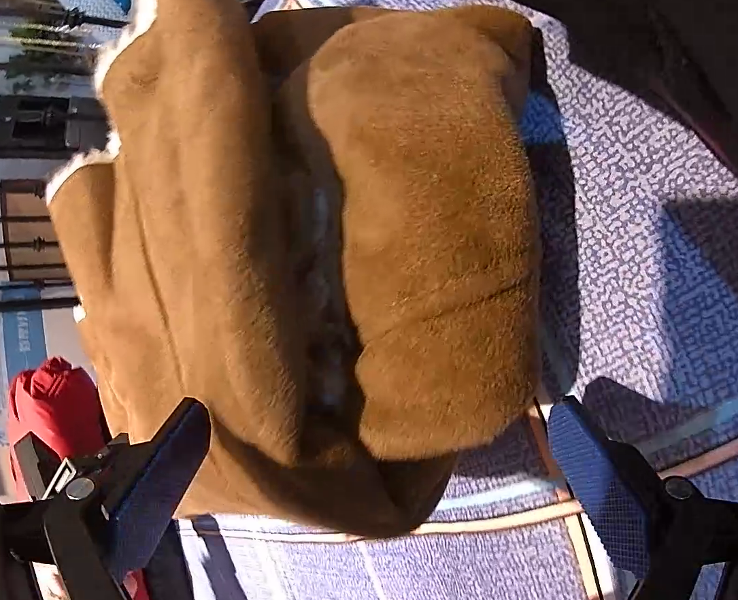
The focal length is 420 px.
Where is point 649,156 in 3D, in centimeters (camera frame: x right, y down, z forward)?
(8.3, -4.2, 9.8)

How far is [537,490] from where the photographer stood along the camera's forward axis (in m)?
0.139

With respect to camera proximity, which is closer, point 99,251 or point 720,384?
point 720,384

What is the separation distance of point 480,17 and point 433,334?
3.97 inches

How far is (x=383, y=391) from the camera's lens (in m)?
0.107

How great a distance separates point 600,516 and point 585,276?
0.073 m

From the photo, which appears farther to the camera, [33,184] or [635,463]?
[33,184]

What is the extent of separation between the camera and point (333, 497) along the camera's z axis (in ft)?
0.357

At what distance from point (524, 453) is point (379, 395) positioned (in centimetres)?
7.4

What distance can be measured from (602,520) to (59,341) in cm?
150.0

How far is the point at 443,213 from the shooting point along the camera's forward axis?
0.100 metres

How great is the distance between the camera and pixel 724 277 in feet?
0.283

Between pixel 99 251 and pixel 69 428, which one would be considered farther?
pixel 69 428

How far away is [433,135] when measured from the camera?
0.326ft

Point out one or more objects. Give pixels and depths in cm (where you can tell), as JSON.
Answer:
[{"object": "purple checked bedsheet", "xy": [684, 281], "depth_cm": 9.5}, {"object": "folded brown coat", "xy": [324, 220]}]

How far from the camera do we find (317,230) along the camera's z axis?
0.118 m

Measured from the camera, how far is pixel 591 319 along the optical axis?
117 millimetres

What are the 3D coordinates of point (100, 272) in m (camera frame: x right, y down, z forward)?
(-0.130, -0.012, 0.171)
